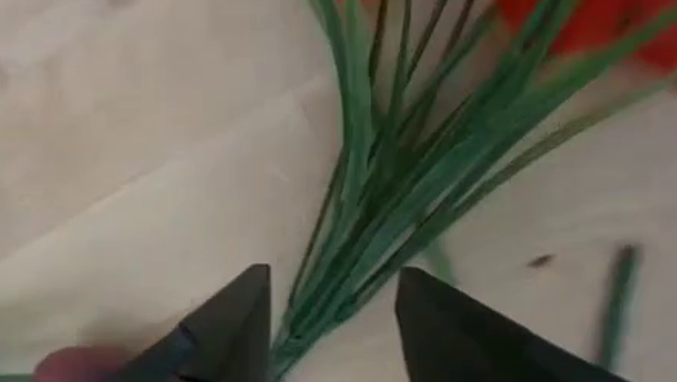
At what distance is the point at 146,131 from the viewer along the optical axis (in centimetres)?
15.6

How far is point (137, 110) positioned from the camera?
154 mm

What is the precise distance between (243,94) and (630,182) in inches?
4.56

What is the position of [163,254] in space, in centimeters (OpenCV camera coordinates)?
(-6.0, 2.2, 16.4)

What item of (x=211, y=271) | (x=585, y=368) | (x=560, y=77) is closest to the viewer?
(x=585, y=368)

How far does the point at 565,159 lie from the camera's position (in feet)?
0.491

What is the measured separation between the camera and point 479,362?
0.231ft

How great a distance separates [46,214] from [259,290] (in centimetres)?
11.7

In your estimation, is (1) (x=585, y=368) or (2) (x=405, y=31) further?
(2) (x=405, y=31)

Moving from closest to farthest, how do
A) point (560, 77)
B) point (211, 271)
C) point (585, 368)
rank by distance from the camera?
point (585, 368) < point (560, 77) < point (211, 271)

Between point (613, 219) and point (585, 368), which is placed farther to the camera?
point (613, 219)

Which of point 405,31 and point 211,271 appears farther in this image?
point 211,271

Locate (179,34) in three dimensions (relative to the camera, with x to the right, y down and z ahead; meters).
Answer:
(-0.049, -0.048, 0.148)

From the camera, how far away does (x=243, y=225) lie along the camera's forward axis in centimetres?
16.0

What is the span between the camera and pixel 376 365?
0.168 meters

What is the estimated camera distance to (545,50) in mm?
141

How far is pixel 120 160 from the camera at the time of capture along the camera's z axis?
0.158 metres

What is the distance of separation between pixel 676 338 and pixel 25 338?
221 mm

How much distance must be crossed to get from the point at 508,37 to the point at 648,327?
0.098 meters

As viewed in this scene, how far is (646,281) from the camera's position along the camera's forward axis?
6.14 inches

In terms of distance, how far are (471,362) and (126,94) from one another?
131 mm

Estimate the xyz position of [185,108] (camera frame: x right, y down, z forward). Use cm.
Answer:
(-4.9, -2.6, 15.3)

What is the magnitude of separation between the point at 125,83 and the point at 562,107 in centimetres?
13.1
